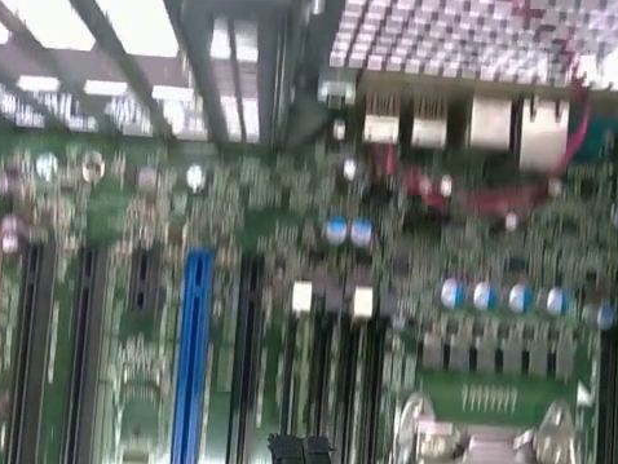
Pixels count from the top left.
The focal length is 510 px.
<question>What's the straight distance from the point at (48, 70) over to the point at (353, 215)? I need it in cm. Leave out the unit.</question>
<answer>11.7</answer>
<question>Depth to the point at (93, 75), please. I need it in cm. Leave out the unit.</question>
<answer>14.1</answer>
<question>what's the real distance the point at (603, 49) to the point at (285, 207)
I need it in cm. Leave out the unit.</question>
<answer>11.3</answer>
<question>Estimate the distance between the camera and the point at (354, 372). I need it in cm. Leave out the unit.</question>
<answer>19.4</answer>
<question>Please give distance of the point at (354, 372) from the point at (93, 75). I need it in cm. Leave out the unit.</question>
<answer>13.6</answer>
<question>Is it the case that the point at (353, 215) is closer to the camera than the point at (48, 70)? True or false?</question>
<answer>False</answer>
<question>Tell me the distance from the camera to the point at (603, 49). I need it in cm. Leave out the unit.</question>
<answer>15.2</answer>
